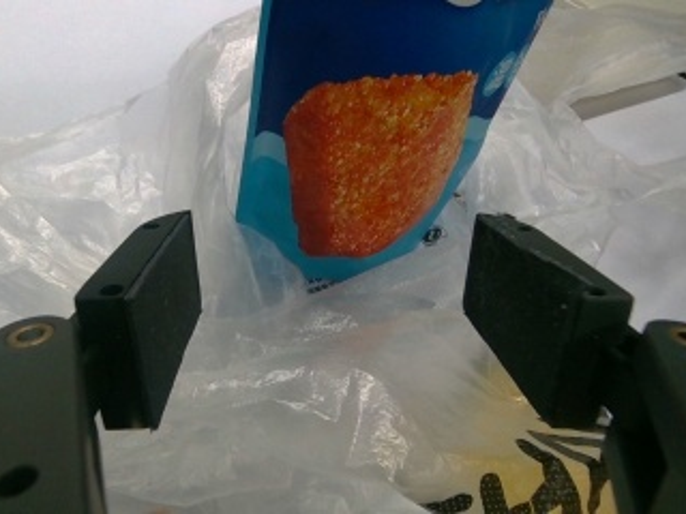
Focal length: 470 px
depth from camera for pixel column 442, row 487
[cm]
Answer:
It's about 17.1 centimetres away.
Please report the distance between the lens and pixel column 131, row 163. [cm]
Answer:
Its depth is about 23.5 centimetres.
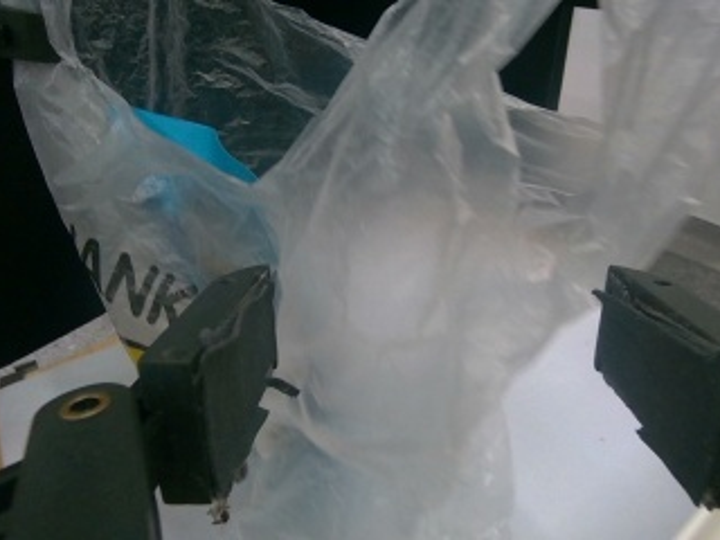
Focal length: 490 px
depth from camera for pixel column 3, row 172
[cm]
Answer:
It's about 101.0 centimetres away.
Please report the distance between the lens and pixel column 712, row 212. [cm]
Answer:
Its depth is about 149.9 centimetres.
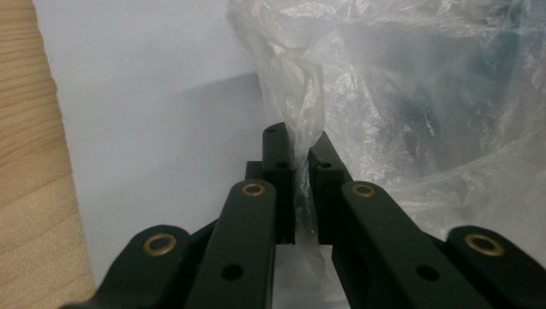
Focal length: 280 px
depth from camera for pixel column 58, row 191
[cm]
Answer:
It's about 10.9 centimetres away.
Please report the distance between the lens and pixel column 171, row 165. [cm]
Answer:
Its depth is about 11.0 centimetres.
